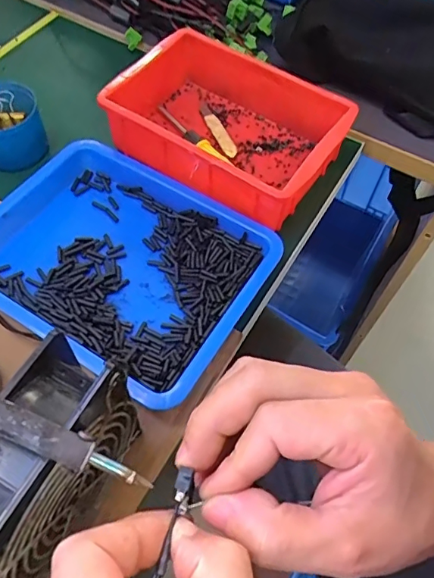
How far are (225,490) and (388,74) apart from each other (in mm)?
419

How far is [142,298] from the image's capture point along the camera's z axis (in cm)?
39.5

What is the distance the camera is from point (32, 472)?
0.707 feet

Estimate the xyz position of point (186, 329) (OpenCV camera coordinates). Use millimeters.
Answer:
(-23, 31, 377)

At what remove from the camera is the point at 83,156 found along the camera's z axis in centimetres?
45.8

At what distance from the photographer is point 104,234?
16.61 inches

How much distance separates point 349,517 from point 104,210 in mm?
322

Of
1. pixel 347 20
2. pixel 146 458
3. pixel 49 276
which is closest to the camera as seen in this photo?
pixel 146 458

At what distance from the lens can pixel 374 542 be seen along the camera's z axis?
20.7 cm

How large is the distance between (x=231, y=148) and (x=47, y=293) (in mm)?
219

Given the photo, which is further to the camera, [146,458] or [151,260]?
[151,260]

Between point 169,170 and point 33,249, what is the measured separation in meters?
0.14

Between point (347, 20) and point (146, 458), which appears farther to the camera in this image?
point (347, 20)

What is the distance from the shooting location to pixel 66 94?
553mm

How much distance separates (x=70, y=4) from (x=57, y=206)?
1.063ft

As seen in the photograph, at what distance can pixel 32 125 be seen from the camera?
45.7cm

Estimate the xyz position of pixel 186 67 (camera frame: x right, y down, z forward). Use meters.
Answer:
(-0.031, -0.226, 0.505)

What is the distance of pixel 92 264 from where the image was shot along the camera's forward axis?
404 mm

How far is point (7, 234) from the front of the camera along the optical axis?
1.339ft

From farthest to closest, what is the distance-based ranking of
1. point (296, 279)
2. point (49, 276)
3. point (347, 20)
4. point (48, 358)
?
point (296, 279) > point (347, 20) > point (49, 276) > point (48, 358)

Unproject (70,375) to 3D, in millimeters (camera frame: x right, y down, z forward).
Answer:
(-74, 43, 253)

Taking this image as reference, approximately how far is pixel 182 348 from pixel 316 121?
0.26 m

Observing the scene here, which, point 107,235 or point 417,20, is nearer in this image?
point 107,235
